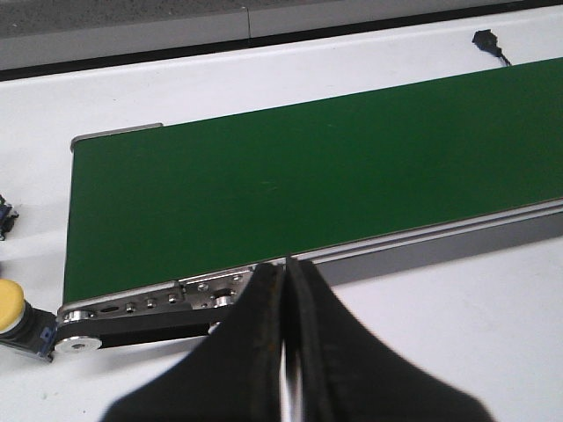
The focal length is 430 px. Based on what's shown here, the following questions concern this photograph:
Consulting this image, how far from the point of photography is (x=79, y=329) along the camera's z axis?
10.89 inches

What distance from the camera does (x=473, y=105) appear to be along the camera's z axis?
392mm

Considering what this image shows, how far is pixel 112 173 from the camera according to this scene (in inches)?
13.89

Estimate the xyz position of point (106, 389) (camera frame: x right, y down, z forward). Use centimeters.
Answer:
(-13.1, 14.6, 32.2)

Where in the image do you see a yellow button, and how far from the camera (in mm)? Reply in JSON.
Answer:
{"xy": [10, 304], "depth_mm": 283}

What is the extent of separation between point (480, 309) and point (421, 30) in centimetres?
37.6

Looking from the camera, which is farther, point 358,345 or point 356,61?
point 356,61

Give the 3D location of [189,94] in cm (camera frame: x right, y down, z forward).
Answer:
(-10.8, -11.3, 50.5)

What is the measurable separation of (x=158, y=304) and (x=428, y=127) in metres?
0.263

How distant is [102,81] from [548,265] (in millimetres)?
506

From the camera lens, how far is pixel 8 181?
1.425ft

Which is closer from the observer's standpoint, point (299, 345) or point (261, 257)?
point (299, 345)

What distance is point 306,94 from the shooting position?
504mm

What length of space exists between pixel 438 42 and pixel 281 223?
1.227 ft

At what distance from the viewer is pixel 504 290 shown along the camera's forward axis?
1.193 ft

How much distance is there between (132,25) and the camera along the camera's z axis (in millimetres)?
502

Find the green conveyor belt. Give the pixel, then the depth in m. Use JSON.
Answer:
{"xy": [290, 185], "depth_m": 0.344}

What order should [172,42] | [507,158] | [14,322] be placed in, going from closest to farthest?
[14,322] < [507,158] < [172,42]

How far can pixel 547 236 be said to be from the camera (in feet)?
1.274
